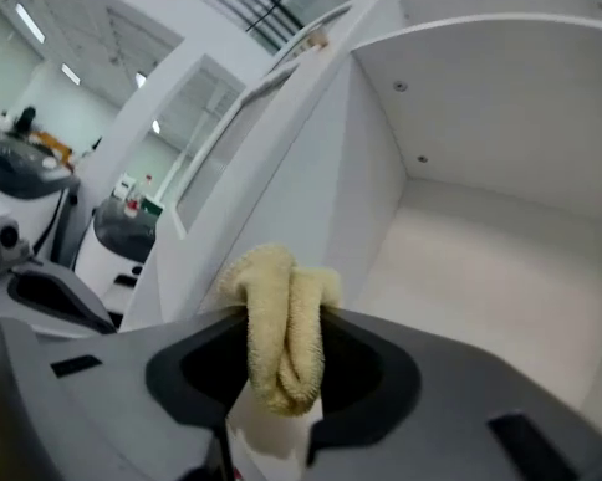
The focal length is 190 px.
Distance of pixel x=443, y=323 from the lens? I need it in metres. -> Around 0.218 metres
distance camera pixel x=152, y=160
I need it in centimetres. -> Around 418.1 centimetres
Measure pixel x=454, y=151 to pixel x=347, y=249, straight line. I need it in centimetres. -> Around 19.6 centimetres
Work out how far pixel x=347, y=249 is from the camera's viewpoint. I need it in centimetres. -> Around 23.2 centimetres
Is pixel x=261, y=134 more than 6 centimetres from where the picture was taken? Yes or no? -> Yes
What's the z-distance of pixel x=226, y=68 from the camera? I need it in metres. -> Around 1.108 metres
